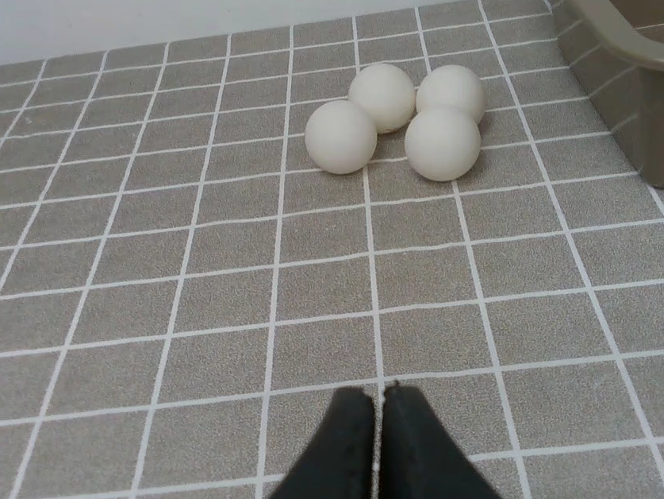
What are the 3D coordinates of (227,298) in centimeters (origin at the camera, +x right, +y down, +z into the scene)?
(-4.8, 2.2, 33.1)

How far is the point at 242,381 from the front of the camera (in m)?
0.293

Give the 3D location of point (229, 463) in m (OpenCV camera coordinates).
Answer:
(-0.038, 0.079, 0.265)

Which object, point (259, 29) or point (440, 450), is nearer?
point (440, 450)

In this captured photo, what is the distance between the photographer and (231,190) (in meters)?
0.393

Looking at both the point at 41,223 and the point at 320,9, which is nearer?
the point at 41,223

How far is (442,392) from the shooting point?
0.909 ft

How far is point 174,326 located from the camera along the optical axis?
321mm

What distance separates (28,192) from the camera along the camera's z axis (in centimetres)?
41.4

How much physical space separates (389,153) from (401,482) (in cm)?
32.6

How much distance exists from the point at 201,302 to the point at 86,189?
0.125m

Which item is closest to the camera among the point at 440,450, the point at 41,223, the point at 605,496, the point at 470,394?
the point at 440,450

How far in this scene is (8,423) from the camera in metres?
0.293

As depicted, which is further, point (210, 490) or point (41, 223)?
point (41, 223)

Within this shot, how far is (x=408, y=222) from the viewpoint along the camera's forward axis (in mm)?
355

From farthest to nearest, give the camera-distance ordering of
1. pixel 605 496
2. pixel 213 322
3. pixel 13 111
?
pixel 13 111 → pixel 213 322 → pixel 605 496

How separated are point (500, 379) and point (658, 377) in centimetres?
5.9

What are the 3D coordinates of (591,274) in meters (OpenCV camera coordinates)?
(0.115, 0.011, 0.314)

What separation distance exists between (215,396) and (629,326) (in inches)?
6.73

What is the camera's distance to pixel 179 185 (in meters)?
0.402

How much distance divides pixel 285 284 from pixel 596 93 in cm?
20.5

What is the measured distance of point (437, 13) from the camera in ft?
1.729

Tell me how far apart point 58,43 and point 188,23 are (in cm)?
9.9
